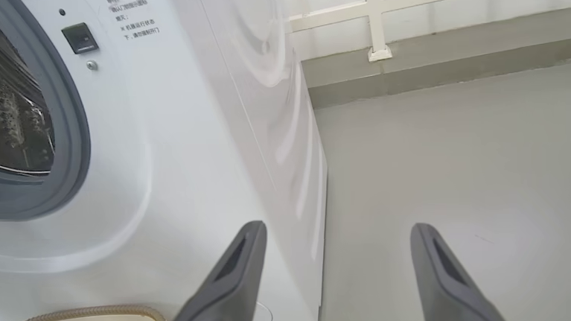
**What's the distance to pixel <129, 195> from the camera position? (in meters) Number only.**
0.415

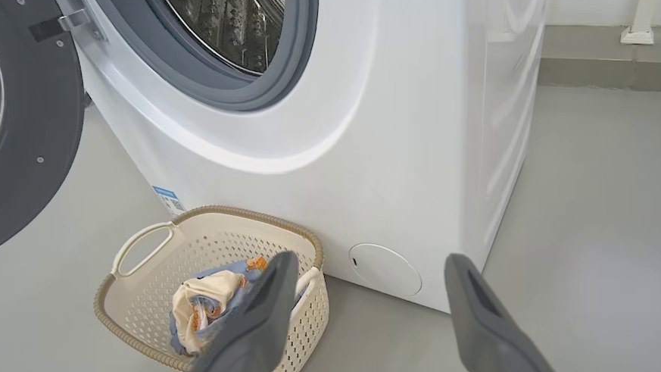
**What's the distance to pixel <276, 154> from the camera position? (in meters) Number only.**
0.478

